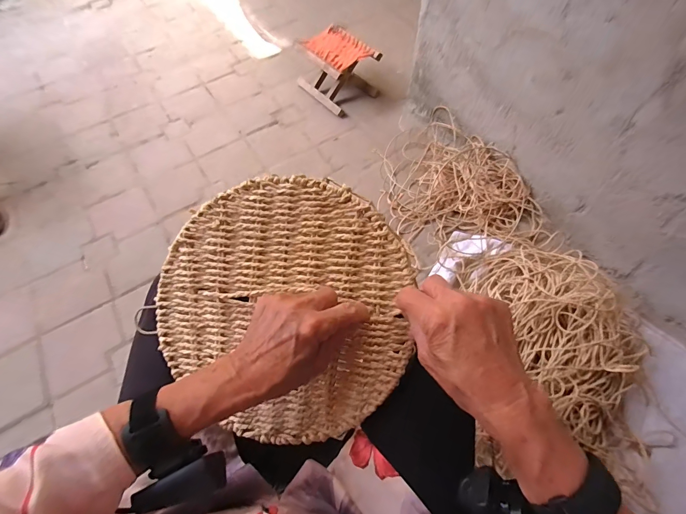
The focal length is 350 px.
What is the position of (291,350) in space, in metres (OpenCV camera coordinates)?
(-0.044, 0.080, 0.300)

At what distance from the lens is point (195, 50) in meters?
1.685

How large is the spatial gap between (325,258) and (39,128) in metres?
1.645

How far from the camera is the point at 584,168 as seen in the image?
946 mm

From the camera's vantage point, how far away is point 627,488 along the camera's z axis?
0.751 m

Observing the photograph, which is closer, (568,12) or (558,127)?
(568,12)

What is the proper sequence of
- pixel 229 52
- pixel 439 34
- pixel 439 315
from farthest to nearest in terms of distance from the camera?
pixel 229 52
pixel 439 34
pixel 439 315

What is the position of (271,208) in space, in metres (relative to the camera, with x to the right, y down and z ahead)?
(-0.077, -0.052, 0.374)

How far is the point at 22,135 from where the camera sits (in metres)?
1.360

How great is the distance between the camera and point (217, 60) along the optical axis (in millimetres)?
1630

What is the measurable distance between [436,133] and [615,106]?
1.904 feet

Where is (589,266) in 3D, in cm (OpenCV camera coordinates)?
(63.4, 2.3, 89.3)

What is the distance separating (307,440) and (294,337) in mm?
149

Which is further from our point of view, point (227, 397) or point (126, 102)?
point (126, 102)

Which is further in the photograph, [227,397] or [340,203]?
[340,203]

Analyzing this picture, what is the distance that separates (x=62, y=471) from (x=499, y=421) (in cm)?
32.1

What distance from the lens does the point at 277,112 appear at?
1463 mm

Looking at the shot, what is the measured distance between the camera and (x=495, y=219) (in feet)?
3.679

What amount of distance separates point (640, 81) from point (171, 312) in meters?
1.001

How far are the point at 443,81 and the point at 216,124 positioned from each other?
0.890m

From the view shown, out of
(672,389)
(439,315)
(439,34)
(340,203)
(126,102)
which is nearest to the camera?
(439,315)

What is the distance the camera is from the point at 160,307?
1.281ft

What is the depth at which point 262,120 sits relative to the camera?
4.693 feet
